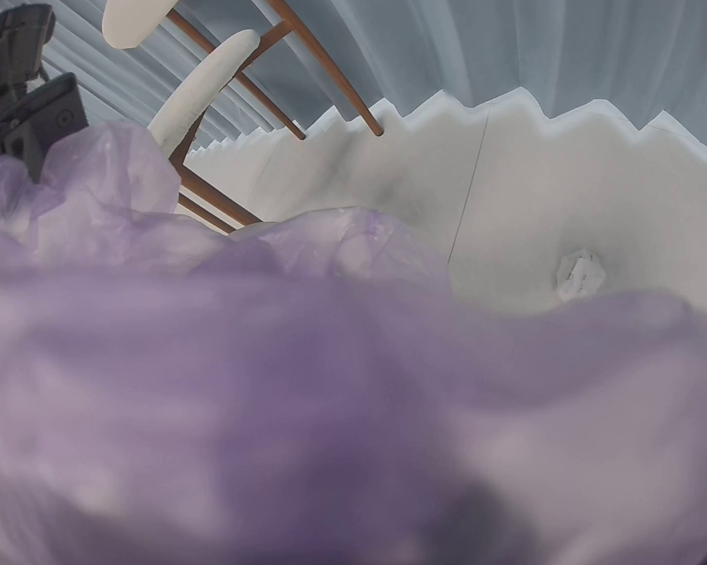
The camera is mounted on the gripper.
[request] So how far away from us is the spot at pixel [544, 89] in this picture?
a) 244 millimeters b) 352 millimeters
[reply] b)
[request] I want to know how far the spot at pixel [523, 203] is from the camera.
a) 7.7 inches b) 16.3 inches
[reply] b)
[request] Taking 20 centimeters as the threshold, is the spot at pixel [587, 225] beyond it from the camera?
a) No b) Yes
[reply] b)
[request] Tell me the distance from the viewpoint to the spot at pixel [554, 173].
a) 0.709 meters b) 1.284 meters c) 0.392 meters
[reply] c)
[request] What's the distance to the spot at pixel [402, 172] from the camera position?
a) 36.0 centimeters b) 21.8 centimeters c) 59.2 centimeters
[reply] c)
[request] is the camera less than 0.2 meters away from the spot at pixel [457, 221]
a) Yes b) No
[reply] b)
